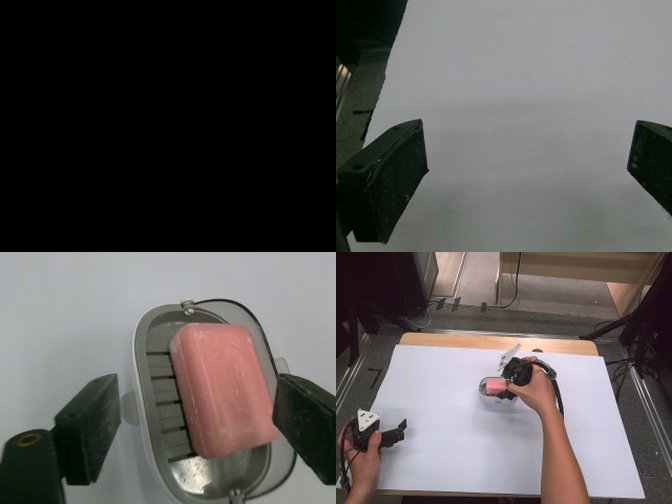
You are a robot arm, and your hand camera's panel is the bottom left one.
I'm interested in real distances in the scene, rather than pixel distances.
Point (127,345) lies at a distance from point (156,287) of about 6.3 centimeters.
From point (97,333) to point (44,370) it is 5.2 centimeters.
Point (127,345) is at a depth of 19.5 centimeters.
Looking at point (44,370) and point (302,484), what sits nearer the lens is point (302,484).
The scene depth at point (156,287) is 21.0 centimeters.
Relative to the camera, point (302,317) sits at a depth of 19.8 centimeters.
